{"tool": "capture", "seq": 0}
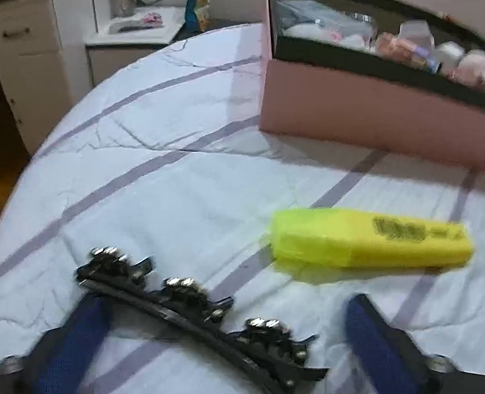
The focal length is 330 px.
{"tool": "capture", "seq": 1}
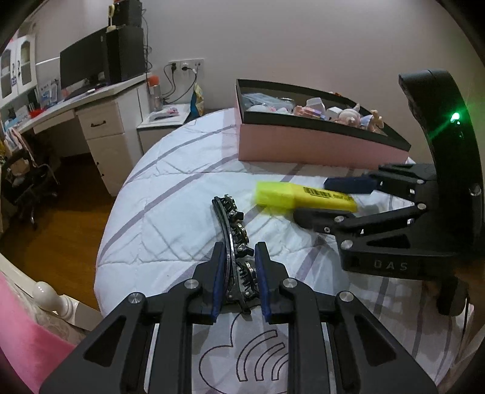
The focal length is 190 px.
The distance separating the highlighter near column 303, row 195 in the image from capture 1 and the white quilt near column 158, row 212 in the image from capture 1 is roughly 12.1 cm.
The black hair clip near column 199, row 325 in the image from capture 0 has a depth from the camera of 9.6 cm.
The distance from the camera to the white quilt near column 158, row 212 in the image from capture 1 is 14.5 cm.
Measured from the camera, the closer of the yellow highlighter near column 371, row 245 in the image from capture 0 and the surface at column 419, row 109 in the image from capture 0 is the yellow highlighter near column 371, row 245 in the image from capture 0.
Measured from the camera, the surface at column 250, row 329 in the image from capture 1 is 8.8 cm away.
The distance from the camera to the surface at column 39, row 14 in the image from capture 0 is 68.5 cm.
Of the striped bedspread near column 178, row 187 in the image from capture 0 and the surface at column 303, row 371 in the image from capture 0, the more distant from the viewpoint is the striped bedspread near column 178, row 187 in the image from capture 0.
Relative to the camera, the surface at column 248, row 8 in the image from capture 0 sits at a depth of 117.0 cm.
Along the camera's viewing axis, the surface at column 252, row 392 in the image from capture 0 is 9.2 cm out.
